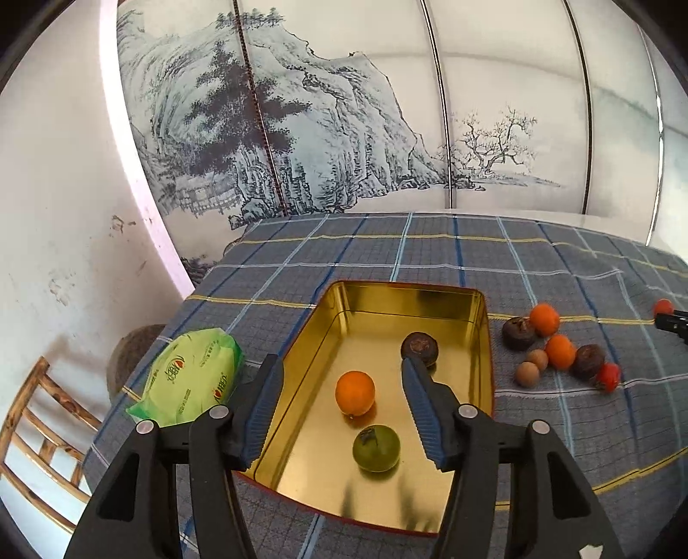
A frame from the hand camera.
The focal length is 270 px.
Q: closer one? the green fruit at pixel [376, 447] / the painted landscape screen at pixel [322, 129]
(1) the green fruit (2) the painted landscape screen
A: (1) the green fruit
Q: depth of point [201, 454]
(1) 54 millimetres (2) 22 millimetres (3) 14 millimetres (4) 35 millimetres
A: (1) 54 millimetres
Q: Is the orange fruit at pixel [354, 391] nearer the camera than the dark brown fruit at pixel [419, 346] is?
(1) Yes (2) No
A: (1) Yes
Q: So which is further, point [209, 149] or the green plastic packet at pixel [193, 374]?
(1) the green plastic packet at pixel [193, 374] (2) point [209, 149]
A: (2) point [209, 149]
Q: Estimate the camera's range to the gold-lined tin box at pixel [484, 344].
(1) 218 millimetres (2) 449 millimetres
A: (1) 218 millimetres
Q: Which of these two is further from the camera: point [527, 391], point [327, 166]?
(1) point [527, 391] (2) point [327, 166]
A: (2) point [327, 166]
